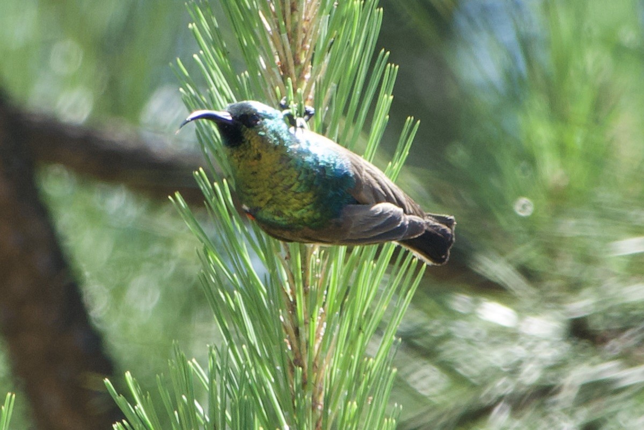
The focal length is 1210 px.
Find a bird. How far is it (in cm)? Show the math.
Position in the image: (319, 186)
Opposite edges: (187, 118), (448, 253)
Size in pixels = √((448 − 187)² + (253 − 118)²) = 294 px
Real size ≈ 9.5 cm
Distance from the camera = focal length × real size ÷ size in pixels = 1210 × 9.5 ÷ 294 = 39.1 cm
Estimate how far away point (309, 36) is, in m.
0.38
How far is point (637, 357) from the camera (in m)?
0.43
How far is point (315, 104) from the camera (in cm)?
37.3
